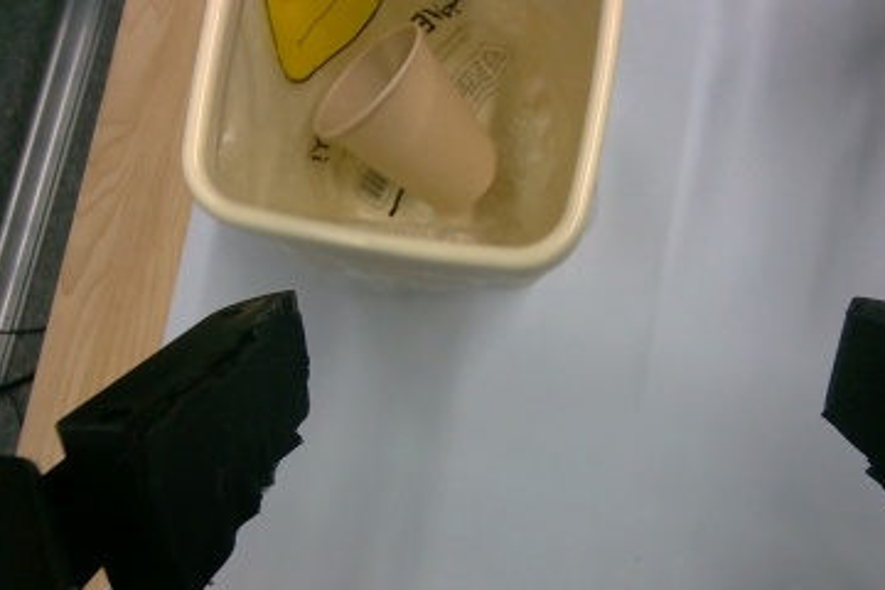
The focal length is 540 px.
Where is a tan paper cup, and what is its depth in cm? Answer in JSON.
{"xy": [394, 114], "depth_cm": 25.1}
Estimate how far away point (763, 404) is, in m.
0.332
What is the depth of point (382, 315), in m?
0.345
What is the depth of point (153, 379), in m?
0.063
